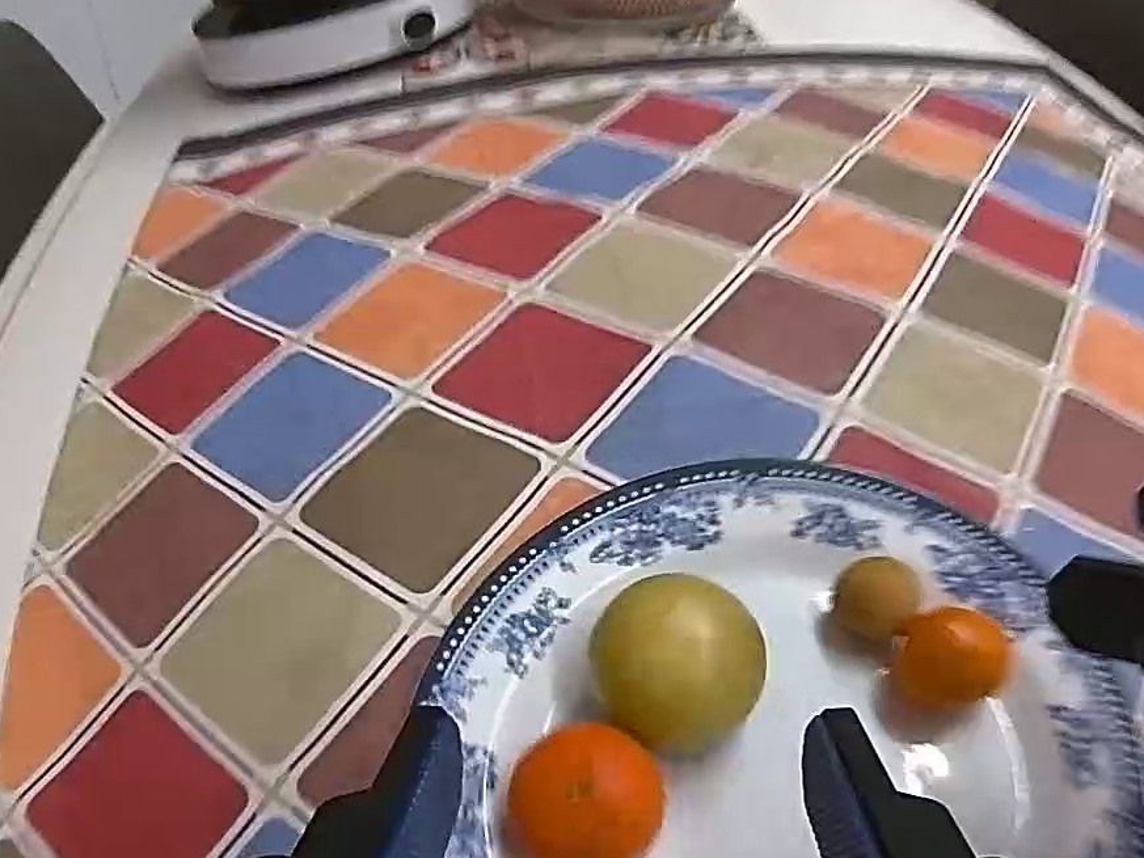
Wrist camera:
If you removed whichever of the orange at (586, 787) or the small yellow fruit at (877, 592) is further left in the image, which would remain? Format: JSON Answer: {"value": "the small yellow fruit"}
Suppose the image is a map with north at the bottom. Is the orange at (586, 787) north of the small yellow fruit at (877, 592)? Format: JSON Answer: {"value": "yes"}
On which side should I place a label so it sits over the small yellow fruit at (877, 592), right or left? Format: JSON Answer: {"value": "right"}
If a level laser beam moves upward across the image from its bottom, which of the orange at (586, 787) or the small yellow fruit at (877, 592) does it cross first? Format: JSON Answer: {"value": "the orange"}
